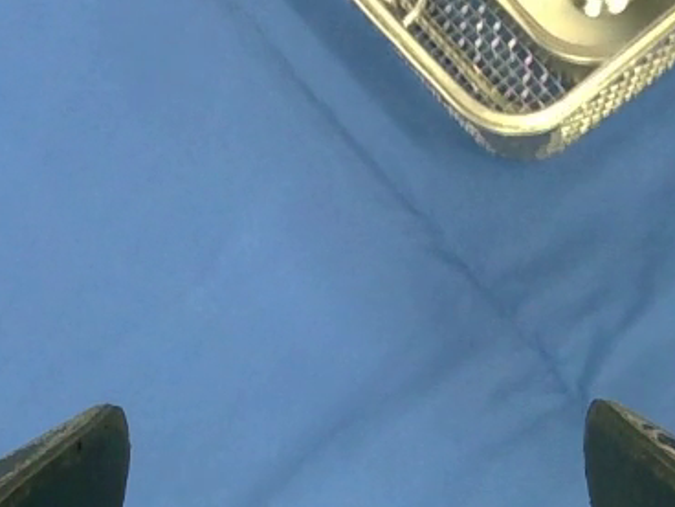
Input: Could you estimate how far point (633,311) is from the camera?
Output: 30.3 cm
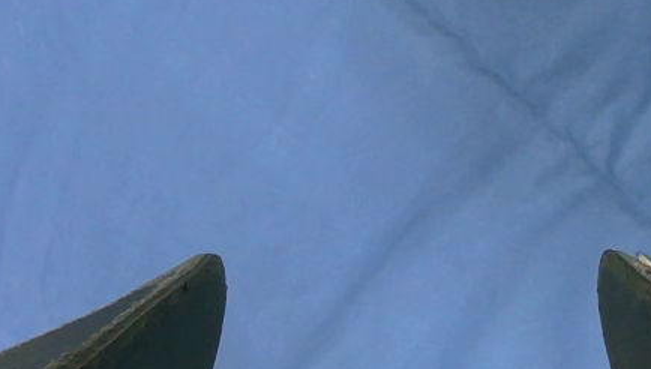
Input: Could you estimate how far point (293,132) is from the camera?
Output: 35.0 cm
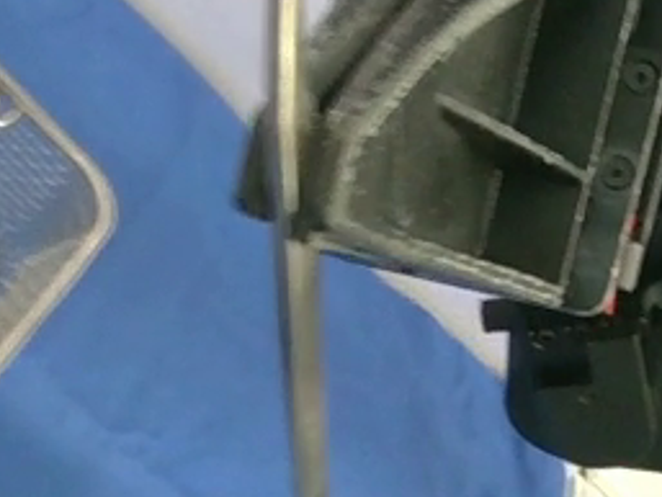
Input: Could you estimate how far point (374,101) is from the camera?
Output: 14.6 cm
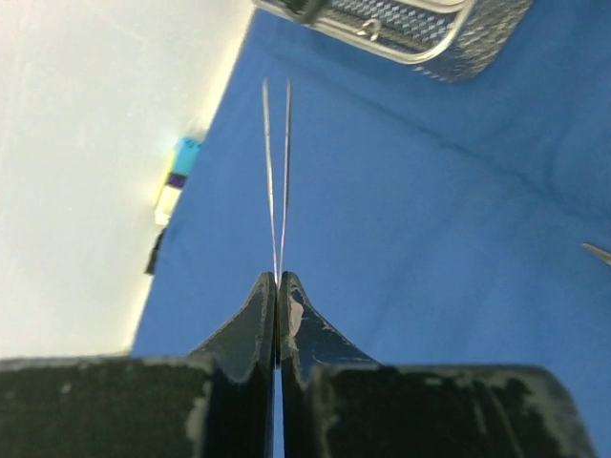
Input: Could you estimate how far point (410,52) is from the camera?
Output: 26.5 cm
